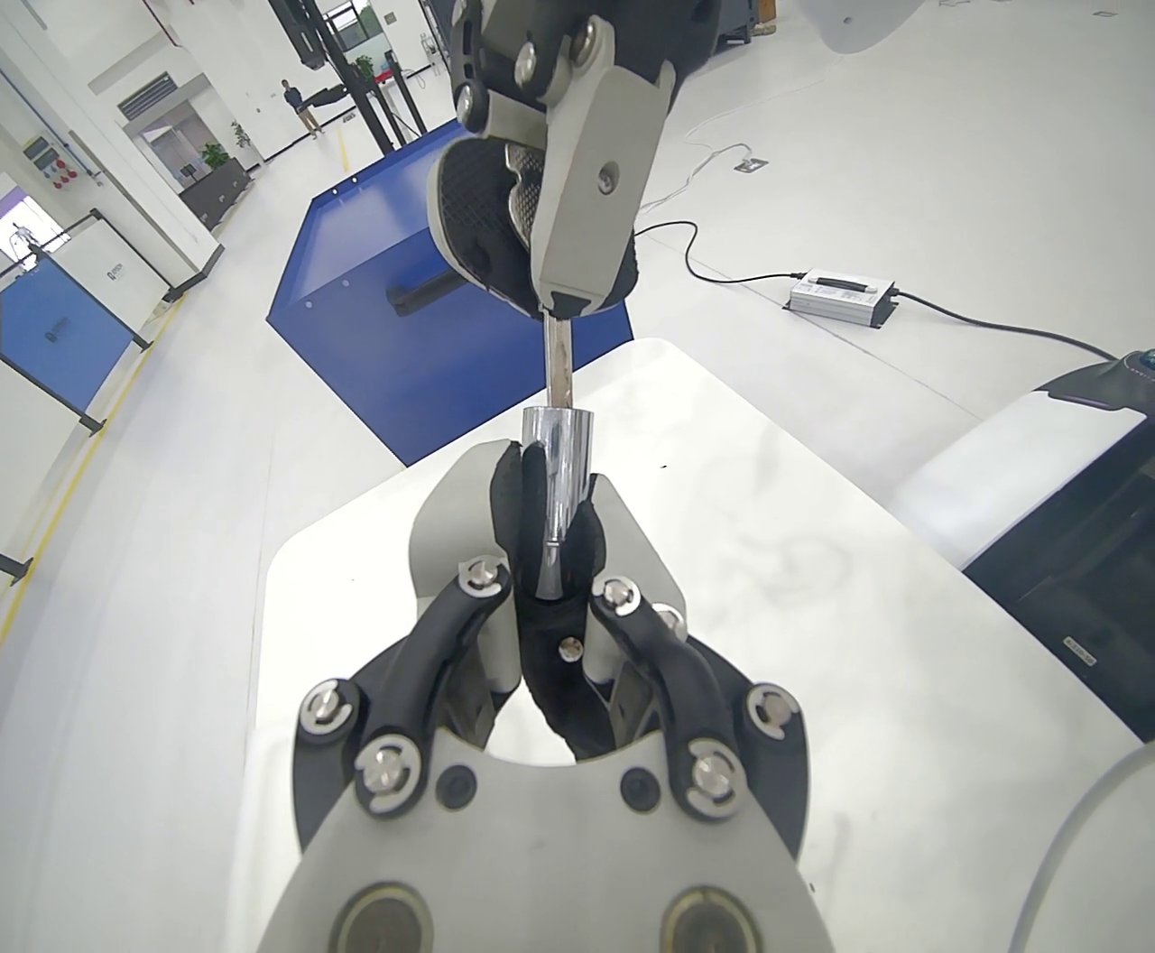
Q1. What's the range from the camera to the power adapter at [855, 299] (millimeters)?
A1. It's 1211 millimeters away.

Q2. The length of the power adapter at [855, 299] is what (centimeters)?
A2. Roughly 28.2 centimeters.

